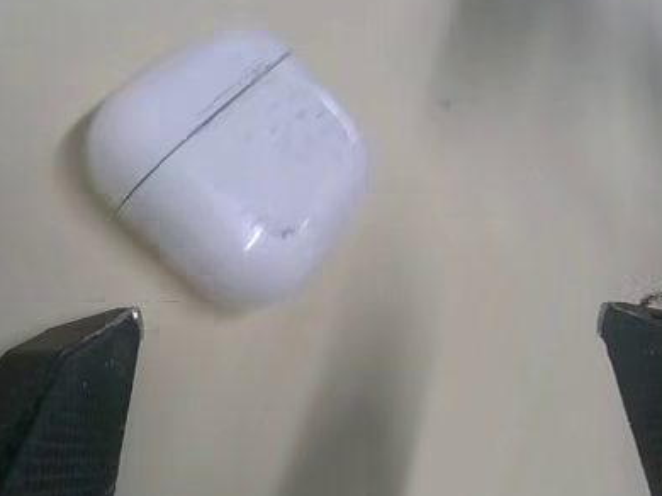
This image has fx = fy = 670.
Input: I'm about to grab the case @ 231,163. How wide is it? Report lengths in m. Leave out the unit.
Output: 0.041
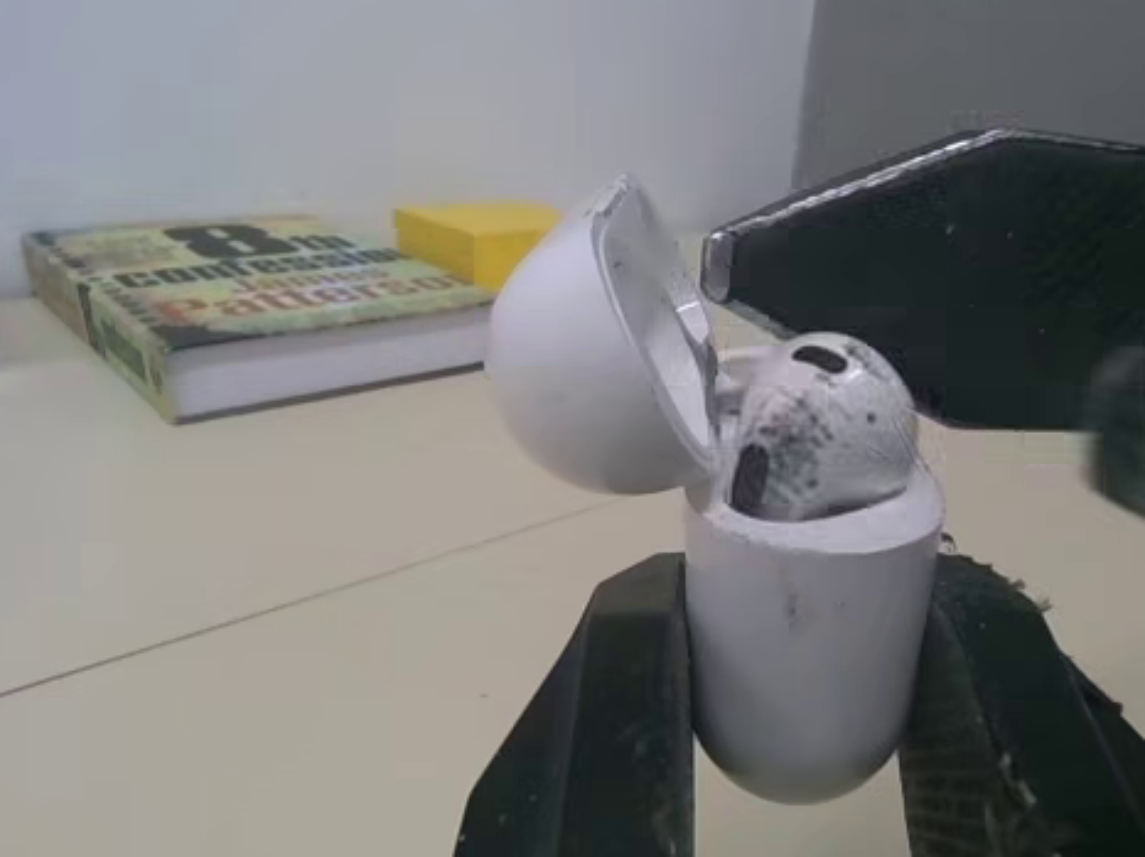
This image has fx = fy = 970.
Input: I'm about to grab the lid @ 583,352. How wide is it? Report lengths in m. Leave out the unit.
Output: 0.019
